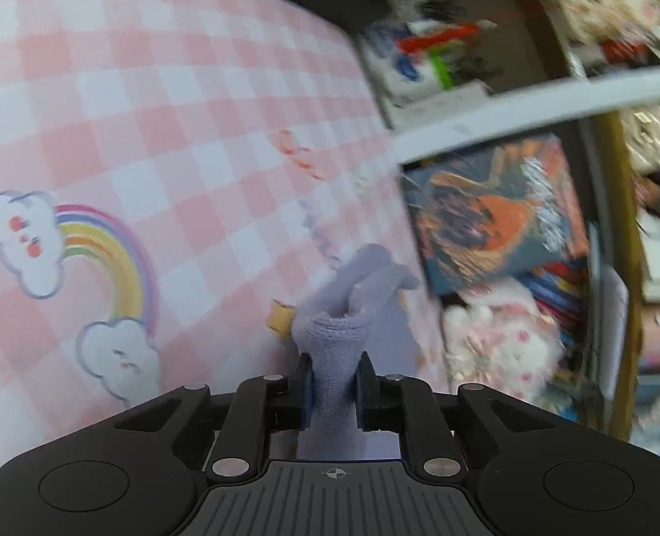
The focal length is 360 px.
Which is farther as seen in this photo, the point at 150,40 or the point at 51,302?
the point at 150,40

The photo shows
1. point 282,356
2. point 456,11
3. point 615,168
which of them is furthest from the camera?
point 456,11

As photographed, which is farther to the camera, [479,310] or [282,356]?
[479,310]

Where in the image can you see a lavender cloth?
(350,298)

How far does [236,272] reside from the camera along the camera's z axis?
18.9 centimetres

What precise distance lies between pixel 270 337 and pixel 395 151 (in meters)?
0.359

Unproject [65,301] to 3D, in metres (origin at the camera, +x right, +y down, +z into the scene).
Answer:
(-0.097, 0.012, 0.107)

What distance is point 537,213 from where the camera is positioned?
415mm

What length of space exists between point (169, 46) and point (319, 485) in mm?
221

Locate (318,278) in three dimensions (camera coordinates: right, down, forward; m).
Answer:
(-0.008, 0.008, 0.256)

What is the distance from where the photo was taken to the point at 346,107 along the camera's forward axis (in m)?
0.369

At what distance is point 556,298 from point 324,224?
1.578ft

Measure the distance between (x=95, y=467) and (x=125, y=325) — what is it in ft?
0.282

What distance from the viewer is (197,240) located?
0.170 metres

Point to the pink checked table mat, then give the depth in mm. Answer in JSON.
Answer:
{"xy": [143, 110], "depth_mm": 149}

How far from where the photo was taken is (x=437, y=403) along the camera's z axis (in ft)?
0.279

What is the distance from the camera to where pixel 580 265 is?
504 mm

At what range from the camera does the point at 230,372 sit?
0.171 m

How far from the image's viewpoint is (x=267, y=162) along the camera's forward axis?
0.758 feet
